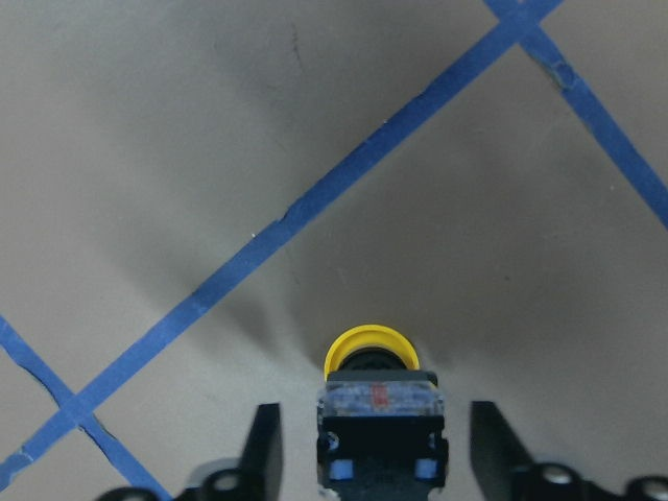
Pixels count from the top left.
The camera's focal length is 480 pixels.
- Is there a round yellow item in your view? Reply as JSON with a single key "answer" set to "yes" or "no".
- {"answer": "yes"}
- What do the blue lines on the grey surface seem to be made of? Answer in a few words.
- Adhesive tape
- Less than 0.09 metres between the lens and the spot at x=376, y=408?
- no
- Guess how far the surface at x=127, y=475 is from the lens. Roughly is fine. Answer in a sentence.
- The range from the camera to the surface at x=127, y=475 is 0.21 metres.
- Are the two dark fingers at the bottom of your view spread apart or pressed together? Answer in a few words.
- Spread apart
